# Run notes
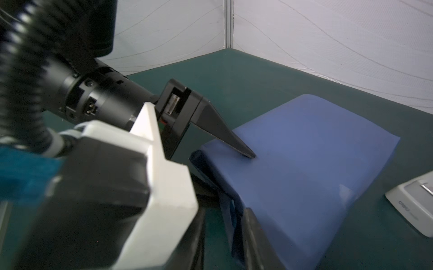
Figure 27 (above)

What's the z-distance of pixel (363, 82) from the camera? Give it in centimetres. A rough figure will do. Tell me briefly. I'd estimate 43 cm.
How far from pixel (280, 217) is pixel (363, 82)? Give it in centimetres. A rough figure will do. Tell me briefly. 51 cm or so.
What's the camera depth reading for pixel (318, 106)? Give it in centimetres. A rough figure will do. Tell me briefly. 23 cm.
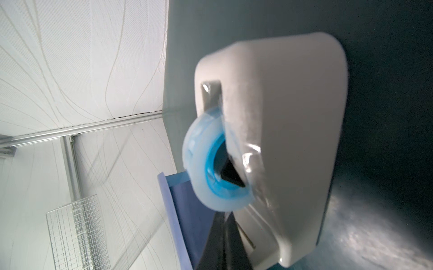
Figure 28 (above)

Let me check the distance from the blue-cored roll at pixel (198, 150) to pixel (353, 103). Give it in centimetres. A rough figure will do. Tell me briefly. I get 7 cm.
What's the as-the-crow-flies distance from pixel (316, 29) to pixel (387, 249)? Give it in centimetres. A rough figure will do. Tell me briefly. My estimate is 9 cm.
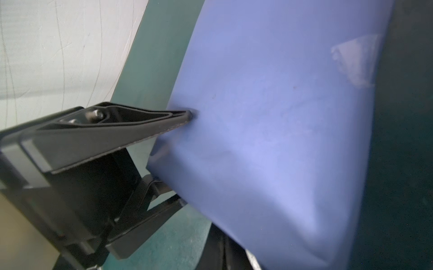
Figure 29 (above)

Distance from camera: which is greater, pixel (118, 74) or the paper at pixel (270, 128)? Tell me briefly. Pixel (118, 74).
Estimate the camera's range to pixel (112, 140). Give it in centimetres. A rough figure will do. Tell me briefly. Looks like 9 cm.
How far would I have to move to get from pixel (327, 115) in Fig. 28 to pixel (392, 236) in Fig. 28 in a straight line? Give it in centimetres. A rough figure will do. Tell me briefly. roughly 5 cm
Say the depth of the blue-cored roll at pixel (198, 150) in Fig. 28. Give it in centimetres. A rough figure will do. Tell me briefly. It's about 6 cm away.
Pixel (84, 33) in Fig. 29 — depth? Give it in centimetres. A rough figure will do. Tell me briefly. The camera is 47 cm from pixel (84, 33) in Fig. 29.
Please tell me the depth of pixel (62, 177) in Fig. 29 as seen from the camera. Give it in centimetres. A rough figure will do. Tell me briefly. Looks like 9 cm.
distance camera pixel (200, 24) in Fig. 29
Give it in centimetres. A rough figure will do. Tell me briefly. Around 14 cm.
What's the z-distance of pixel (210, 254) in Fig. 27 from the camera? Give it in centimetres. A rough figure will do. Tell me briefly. Depth: 17 cm.
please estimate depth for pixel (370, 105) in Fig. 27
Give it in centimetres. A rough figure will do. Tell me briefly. Looks like 37 cm.
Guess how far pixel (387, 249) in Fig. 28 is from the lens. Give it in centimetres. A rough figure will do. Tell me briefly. I'd estimate 6 cm.
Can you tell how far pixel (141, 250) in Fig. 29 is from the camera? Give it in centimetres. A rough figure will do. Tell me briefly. Maybe 23 cm.
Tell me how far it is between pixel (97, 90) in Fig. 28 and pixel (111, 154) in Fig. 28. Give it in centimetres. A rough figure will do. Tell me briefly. Around 34 cm, point to point.
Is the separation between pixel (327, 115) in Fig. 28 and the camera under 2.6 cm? nope
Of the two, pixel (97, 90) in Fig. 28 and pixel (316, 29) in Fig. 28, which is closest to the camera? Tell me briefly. Pixel (316, 29) in Fig. 28 is closer to the camera.
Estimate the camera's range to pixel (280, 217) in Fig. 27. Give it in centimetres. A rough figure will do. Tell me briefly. I'd estimate 12 cm.
